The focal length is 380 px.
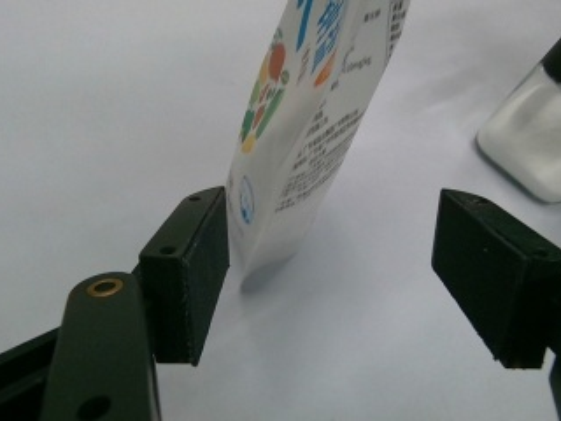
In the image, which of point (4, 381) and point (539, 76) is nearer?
point (4, 381)

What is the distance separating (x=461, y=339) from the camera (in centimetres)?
17.8

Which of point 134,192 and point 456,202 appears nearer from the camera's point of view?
point 456,202

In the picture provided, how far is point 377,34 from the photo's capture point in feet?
0.364

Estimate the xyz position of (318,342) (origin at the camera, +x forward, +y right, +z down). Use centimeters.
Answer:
(16.2, 1.6, 5.7)

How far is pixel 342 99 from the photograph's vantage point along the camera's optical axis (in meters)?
0.115

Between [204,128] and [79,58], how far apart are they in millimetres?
87

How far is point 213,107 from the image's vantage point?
0.748ft

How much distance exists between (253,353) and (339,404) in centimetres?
4.0

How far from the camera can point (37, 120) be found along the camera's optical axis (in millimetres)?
196

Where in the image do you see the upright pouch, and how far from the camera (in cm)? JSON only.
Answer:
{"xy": [309, 132], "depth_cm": 11.3}

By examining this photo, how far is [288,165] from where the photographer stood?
0.392ft

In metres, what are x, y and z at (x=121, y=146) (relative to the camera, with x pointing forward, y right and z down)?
(0.198, -0.081, -0.033)

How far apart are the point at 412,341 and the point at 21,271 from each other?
168mm

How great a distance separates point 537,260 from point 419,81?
0.257m

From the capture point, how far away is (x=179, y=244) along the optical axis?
7.6 centimetres

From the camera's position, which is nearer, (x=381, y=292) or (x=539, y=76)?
(x=381, y=292)

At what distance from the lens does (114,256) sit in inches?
6.51
